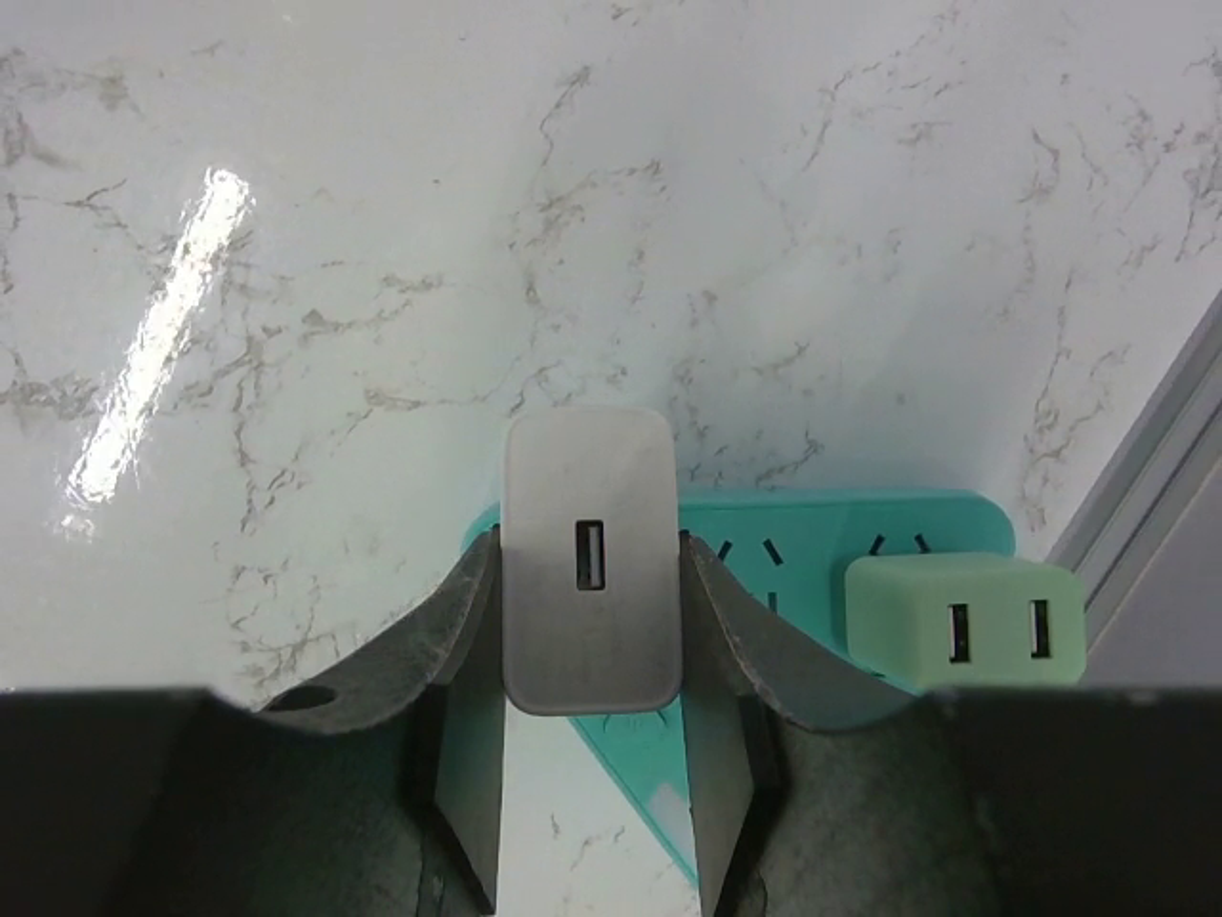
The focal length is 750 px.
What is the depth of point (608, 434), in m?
0.142
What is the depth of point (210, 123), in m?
0.200
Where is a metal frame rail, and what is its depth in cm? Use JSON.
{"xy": [1146, 497], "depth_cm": 24.4}
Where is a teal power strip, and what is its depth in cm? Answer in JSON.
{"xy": [841, 545], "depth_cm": 20.8}
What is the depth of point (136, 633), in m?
0.222
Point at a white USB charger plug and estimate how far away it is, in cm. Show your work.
Location: (589, 583)
Endpoints: (586, 407), (594, 710)
Size in pixels = √((594 - 586)² + (710 - 407)²) = 303 px
True size ≈ 5.6 cm
Distance from the camera = focal length · true size / size in pixels = 750 · 5.6 / 303 = 13.9 cm
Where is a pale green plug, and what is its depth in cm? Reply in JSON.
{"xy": [965, 619], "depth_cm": 17.3}
